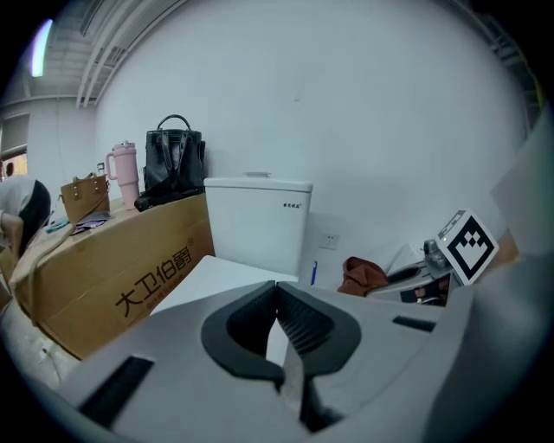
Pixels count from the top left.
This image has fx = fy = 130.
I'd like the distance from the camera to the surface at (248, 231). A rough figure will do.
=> Depth: 43 centimeters.
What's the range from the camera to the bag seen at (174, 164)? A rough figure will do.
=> Estimated at 41 centimeters.
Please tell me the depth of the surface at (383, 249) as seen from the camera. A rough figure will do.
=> Close to 55 centimeters.
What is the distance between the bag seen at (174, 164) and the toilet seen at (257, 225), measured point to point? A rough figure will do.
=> About 41 centimeters, straight-line.
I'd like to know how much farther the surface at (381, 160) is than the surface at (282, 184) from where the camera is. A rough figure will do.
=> Something like 8 centimeters.
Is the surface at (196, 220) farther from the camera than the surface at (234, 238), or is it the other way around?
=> The surface at (196, 220) is the farther one.
